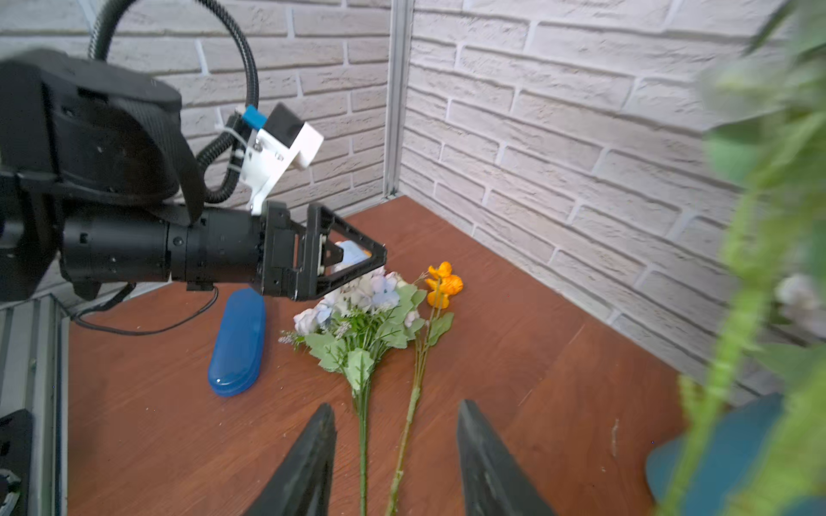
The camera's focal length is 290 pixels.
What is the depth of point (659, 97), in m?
0.395
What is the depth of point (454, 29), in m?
0.583
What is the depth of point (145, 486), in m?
0.305
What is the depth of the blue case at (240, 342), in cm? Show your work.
True size: about 6.2 cm
Edges: (217, 337), (262, 348)
Size in pixels = sqrt((262 - 217)^2 + (348 - 337)^2) = 46 px
Distance from the camera = focal length * true size / size in pixels = 290 * 6.2 / 46 = 39.1 cm
